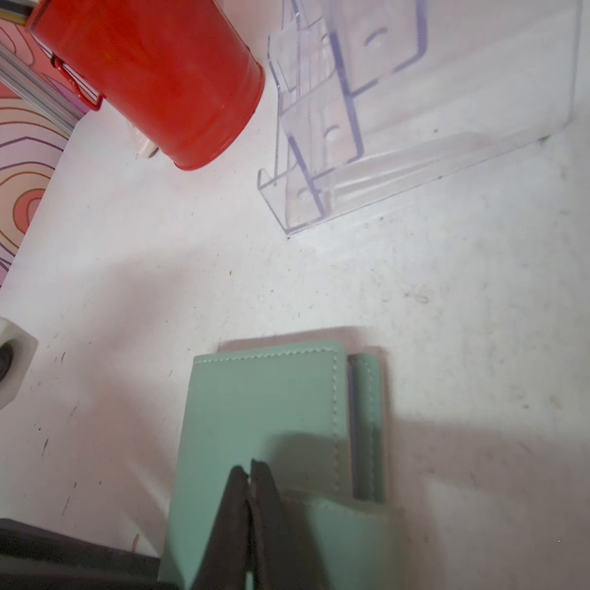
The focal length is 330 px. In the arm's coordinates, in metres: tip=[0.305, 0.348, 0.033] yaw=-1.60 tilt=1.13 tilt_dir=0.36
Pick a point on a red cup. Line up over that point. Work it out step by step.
Red cup: pixel (161, 54)
Where the gripper would land: (290, 484)
Error right in the picture ~ -0.028 m
Error up in the picture ~ 0.194 m
Picture right, in the arm's axes = (cos(yaw), sin(yaw)) = (cos(-1.60), sin(-1.60)) = (-0.029, -1.000)
Picture up, in the arm's axes = (-sin(yaw), cos(yaw)) = (1.000, -0.029)
Move = error right * picture right + error up * picture up = -0.028 * (-0.029, -1.000) + 0.194 * (1.000, -0.029) = (0.195, 0.022) m
New position = tip + move = (0.305, 0.348) + (0.195, 0.022) = (0.500, 0.370) m
Distance to move = sqrt(0.195**2 + 0.022**2) = 0.196 m
Lined up before the move (within 0.02 m)? 0.196 >= 0.02, so no
